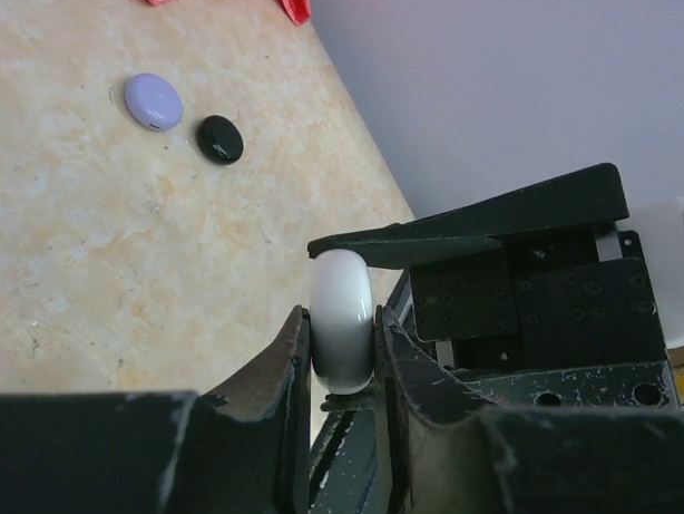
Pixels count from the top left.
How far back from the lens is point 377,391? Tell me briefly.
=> From where the picture was taken, point 377,391 is about 135 mm away.
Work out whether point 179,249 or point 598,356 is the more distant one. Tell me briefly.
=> From the camera's viewpoint, the farther of point 179,249 and point 598,356 is point 179,249.
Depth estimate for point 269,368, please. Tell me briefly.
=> Seen from the camera, point 269,368 lies at a depth of 92 mm.
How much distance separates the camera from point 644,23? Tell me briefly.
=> In this image, the depth of point 644,23 is roughly 568 mm.
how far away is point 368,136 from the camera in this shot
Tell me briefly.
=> The range from the camera to point 368,136 is 722 mm.
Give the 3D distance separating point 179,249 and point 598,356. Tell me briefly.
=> Taking depth into account, point 179,249 and point 598,356 are 312 mm apart.
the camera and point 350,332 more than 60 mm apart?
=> yep
